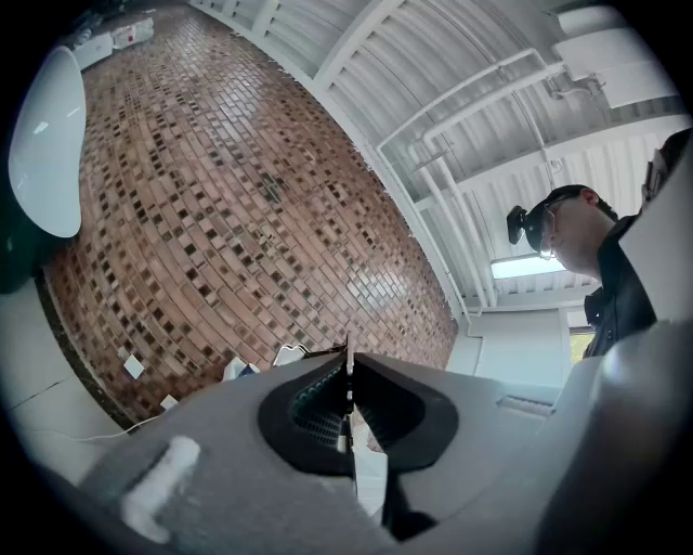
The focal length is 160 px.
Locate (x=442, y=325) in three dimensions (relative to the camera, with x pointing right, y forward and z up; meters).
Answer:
(1.082, 1.691, -0.609)

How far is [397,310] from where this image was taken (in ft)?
4.199

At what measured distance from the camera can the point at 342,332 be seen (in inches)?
38.47

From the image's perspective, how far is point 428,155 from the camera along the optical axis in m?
1.215

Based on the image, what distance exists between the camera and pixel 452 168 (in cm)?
128.6

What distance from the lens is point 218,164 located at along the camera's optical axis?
657 millimetres

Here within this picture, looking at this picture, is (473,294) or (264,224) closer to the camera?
(264,224)

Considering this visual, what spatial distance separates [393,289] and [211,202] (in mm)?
1320

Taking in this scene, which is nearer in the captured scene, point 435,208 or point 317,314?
point 317,314

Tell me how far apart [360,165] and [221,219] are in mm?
1147

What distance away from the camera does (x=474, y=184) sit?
1125 mm

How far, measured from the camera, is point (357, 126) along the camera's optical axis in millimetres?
1405

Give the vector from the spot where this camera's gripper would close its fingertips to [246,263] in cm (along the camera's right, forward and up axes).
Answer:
(-50.6, 61.5, 9.8)

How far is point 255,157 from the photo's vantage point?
2.550 feet

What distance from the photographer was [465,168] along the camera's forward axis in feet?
3.969

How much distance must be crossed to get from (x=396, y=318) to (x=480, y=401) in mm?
1307

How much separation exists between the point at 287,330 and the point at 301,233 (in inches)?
21.13

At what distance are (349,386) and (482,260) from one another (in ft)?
6.500

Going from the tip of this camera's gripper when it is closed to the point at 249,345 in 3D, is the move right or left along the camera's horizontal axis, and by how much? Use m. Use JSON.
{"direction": "left", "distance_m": 0.484}

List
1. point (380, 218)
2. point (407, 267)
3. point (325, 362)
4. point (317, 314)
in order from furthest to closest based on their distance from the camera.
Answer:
point (407, 267) → point (380, 218) → point (317, 314) → point (325, 362)

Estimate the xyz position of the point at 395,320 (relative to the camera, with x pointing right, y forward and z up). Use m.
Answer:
(0.378, 1.252, -0.378)

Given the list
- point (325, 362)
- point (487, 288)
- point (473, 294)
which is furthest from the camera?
point (473, 294)

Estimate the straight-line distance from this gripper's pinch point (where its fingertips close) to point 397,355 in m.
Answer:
1.335

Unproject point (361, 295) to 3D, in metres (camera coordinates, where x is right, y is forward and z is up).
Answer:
(0.086, 1.091, -0.151)

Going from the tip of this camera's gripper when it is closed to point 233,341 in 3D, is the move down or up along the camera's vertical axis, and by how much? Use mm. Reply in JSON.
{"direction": "down", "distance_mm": 271}

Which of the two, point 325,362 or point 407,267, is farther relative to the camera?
point 407,267

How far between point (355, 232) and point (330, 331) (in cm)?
67.8
